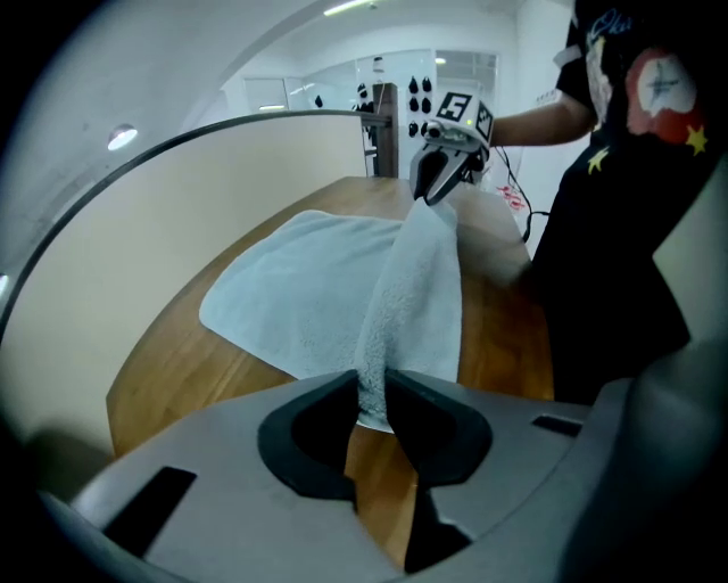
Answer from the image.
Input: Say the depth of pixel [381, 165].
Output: 1062 mm
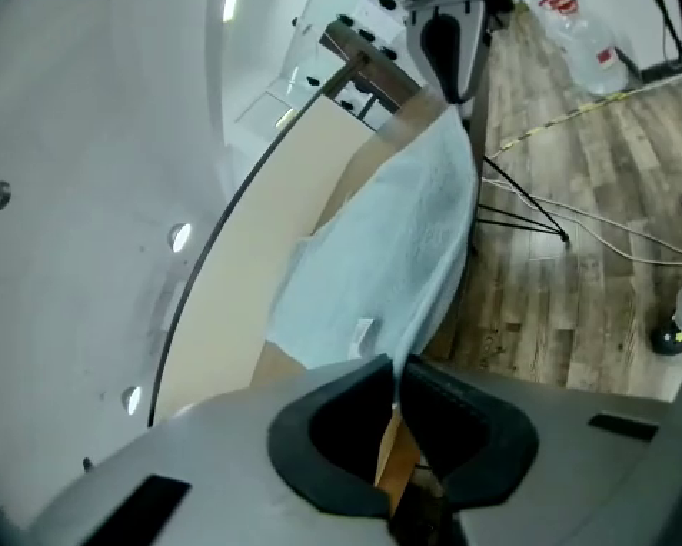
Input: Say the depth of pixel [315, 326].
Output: 311 mm
